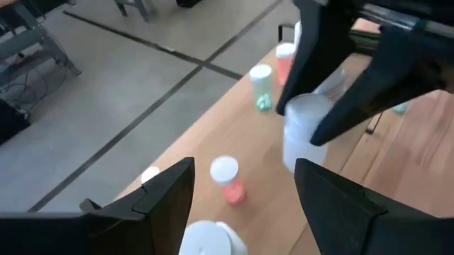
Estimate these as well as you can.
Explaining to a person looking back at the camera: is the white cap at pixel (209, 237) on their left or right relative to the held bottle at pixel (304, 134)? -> Right.
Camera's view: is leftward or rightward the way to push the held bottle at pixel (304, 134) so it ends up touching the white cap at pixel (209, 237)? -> Leftward.
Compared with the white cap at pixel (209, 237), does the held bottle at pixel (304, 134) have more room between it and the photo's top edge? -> No.
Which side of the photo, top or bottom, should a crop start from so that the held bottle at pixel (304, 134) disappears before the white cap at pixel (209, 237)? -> Top.
